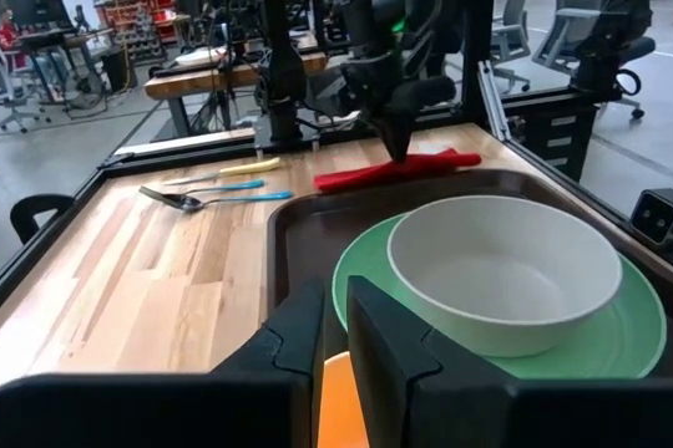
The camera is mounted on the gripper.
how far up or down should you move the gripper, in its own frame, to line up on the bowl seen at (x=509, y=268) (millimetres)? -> down 117 millimetres
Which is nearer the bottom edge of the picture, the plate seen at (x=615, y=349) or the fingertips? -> the plate seen at (x=615, y=349)
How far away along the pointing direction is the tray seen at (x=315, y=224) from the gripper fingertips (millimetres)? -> 417 millimetres
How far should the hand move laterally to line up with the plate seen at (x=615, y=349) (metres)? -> right 0.224 metres
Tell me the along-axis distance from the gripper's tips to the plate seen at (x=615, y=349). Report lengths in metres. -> 0.156 metres
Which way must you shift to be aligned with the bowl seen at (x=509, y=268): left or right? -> right
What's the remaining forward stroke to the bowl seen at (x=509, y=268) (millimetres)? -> 261 millimetres
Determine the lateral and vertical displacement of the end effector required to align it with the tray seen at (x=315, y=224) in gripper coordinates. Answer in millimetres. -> right 5 millimetres, down 127 millimetres
